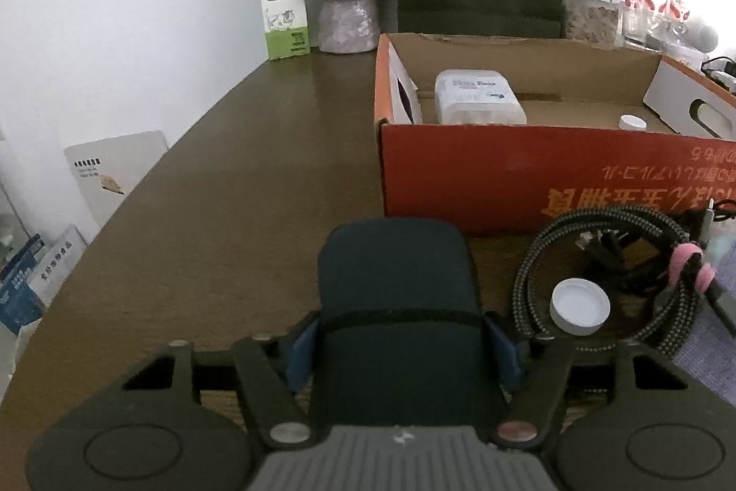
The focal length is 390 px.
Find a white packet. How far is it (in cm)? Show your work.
Pixel: (478, 97)
Opposite edges: (434, 97), (516, 97)
Size in the image = 516 - 434 = 82 px
True size ≈ 6.4 cm
Distance = focal length · true size / size in the image = 390 · 6.4 / 82 = 30.4 cm
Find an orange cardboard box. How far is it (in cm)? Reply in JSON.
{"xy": [564, 183], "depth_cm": 19.5}
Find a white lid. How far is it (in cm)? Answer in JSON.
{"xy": [580, 306], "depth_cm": 16.8}
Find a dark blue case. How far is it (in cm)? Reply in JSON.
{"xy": [398, 287], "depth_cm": 14.9}
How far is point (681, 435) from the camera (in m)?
0.05
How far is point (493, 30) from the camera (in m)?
0.54
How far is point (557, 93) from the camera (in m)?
0.39
